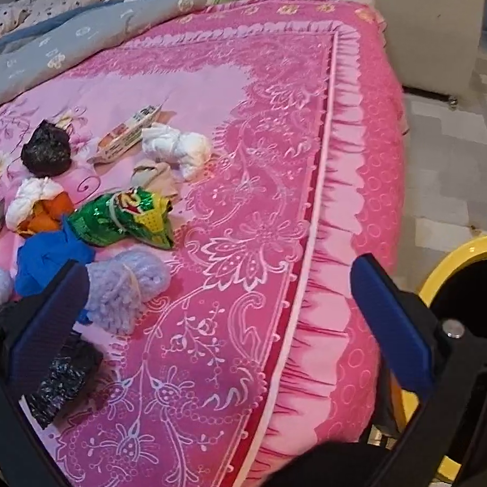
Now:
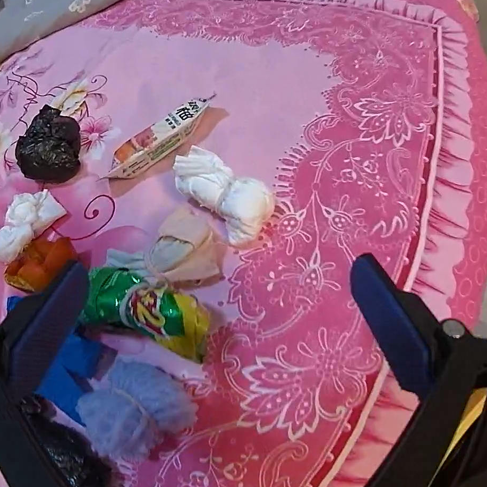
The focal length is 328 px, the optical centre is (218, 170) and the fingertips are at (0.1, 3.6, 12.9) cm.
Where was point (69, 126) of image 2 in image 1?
[62, 134]
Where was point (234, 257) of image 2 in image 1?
[188, 187]
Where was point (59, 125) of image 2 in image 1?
[55, 132]
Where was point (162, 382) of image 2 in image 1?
[142, 256]
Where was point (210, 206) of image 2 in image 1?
[167, 158]
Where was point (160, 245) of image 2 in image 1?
[134, 176]
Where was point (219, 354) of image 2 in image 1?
[183, 242]
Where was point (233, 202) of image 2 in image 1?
[182, 146]
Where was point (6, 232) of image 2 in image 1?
[17, 201]
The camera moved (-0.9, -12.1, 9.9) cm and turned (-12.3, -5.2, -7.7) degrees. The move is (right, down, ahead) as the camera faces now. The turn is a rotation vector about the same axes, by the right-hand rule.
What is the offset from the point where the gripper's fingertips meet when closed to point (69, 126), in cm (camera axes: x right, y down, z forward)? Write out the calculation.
Same point in image 1: (62, 134)
Lens distortion: noticeable, but triangulation still works here
Without the rotation = (62, 134) rotated by (12.3, 5.2, 7.7) degrees = (101, 43)
Disparity in y = 43 − 126 = -83 px
Pixels from centre = 43 − 170 = -127 px
Depth = (focal length × move down − pixels from centre × move ahead) ÷ disparity = (328 × (-12.1) − (-127) × 9.9) ÷ (-83) = (-3968.8 − (-1257.3)) ÷ (-83) = -2711.5 ÷ (-83) = 32.7 cm
Right of the camera ≈ -16.2 cm
Down from the camera ≈ -4.7 cm
Offset = (right, down, depth) − fingertips = (-16.2, -4.7, 32.7) − (0.1, 3.6, 12.9) = (-16.3, -8.3, 19.8) cm
Is that point where the fingertips would close? no
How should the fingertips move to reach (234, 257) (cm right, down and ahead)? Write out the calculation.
Same point in image 1: (188, 187)
Lens distortion: small
Without the rotation = (188, 187) rotated by (12.3, 5.2, 7.7) degrees = (220, 114)
Disparity in y = 114 − 257 = -143 px
Pixels from centre = 114 − 170 = -56 px
Depth = (focal length × move down − pixels from centre × move ahead) ÷ disparity = (328 × (-12.1) − (-56) × 9.9) ÷ (-143) = (-3968.8 − (-554.4)) ÷ (-143) = -3414.4 ÷ (-143) = 23.9 cm
Right of the camera ≈ 1.2 cm
Down from the camera ≈ 6.6 cm
Offset = (right, down, depth) − fingertips = (1.2, 6.6, 23.9) − (0.1, 3.6, 12.9) = (1.1, 3.0, 11.0) cm
Is that point where the fingertips would close? no
